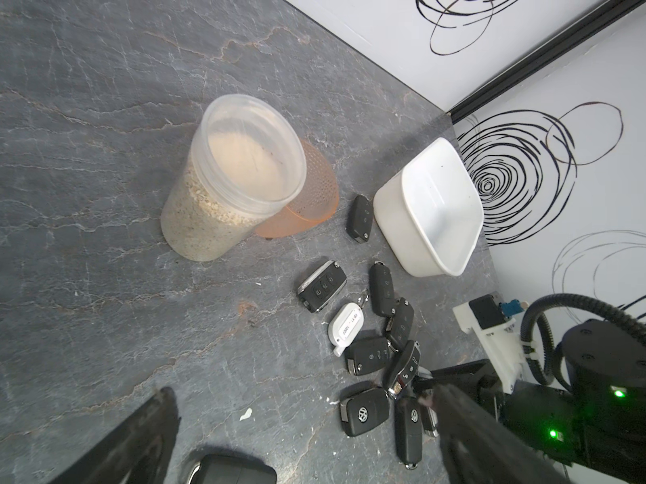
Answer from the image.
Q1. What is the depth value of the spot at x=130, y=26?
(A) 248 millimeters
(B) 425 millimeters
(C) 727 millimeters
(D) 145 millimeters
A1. A

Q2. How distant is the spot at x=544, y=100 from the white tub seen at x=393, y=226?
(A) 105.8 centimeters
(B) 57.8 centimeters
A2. B

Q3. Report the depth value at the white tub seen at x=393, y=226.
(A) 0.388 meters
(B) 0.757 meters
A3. A

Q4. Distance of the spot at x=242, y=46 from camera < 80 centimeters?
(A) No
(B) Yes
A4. B

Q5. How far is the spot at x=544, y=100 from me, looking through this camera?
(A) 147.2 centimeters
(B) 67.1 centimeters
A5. B

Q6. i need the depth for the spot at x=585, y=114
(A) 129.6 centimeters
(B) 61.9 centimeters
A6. B

